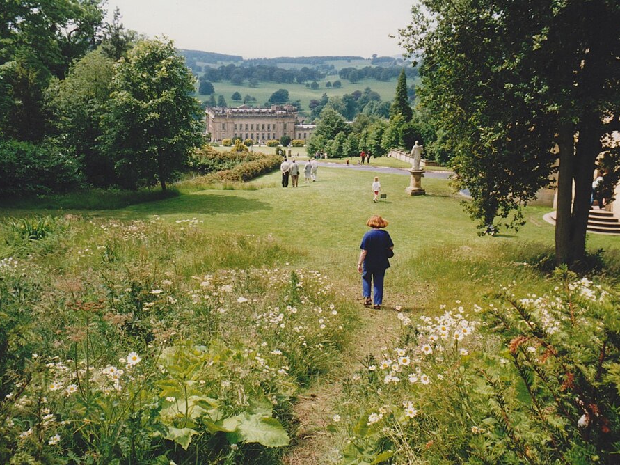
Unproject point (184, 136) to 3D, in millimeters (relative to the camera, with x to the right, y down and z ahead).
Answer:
(-6789, -5215, 23031)

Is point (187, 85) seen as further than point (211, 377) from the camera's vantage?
Yes

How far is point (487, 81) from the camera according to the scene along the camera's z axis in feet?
37.4

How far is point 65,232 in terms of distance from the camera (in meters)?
11.0

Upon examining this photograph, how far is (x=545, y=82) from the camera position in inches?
406

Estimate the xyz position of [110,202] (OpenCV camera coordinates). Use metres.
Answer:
(-9.91, -1.50, 21.05)

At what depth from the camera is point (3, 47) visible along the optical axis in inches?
1284

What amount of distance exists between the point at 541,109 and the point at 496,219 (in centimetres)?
1050

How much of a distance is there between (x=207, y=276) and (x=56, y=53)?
37278mm

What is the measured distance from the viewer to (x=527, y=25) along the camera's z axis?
34.8ft

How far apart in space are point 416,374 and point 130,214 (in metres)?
16.4

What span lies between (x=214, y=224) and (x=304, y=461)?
44.4 feet

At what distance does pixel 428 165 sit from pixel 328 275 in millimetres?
44904

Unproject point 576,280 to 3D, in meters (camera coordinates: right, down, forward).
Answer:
(5.61, 1.01, 9.08)

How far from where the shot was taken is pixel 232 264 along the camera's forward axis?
33.7ft

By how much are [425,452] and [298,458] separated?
1.21 meters

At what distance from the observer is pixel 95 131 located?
2911 centimetres

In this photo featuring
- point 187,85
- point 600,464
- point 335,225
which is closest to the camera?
point 600,464

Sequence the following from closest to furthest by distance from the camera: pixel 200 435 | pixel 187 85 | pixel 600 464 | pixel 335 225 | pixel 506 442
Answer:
pixel 600 464 < pixel 506 442 < pixel 200 435 < pixel 335 225 < pixel 187 85

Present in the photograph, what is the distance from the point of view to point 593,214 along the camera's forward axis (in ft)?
67.0

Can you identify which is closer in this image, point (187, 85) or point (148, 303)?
point (148, 303)

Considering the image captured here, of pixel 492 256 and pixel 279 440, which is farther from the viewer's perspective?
pixel 492 256

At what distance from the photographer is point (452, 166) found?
1359 centimetres
